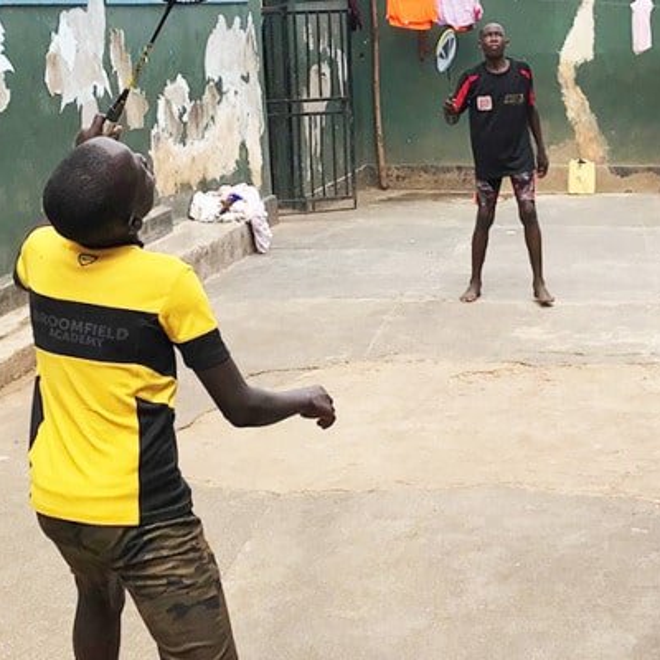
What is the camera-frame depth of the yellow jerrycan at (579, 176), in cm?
1279.7
